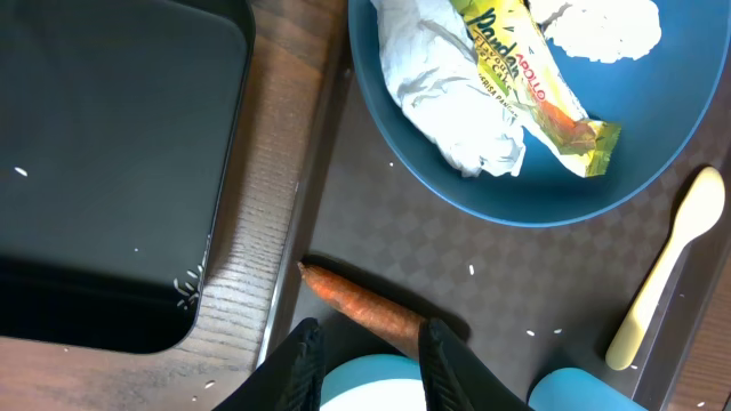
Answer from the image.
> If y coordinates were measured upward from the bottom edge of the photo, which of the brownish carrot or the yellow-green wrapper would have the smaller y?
the brownish carrot
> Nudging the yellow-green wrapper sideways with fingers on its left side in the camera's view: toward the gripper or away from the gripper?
away from the gripper
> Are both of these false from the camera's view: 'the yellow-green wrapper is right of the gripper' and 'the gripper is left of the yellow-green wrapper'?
no
